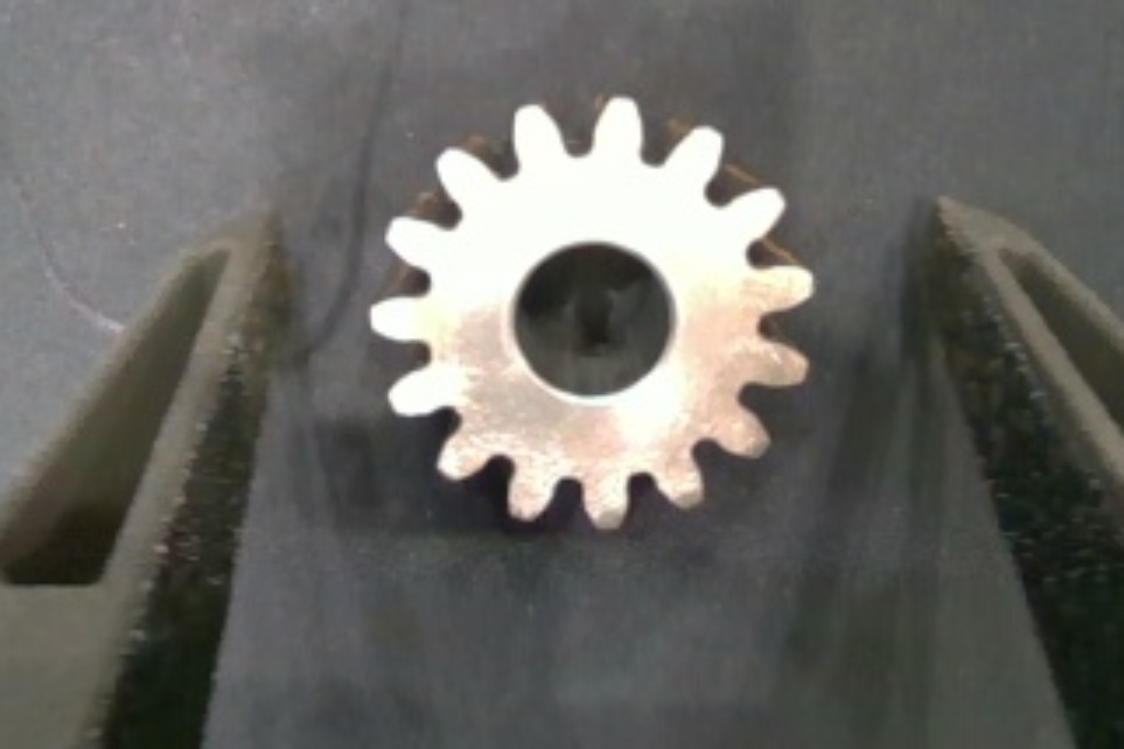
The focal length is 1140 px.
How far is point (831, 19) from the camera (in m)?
0.125
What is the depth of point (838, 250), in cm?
12.9
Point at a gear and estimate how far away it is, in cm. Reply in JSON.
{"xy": [597, 302], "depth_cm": 12.6}
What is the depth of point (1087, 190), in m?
0.127
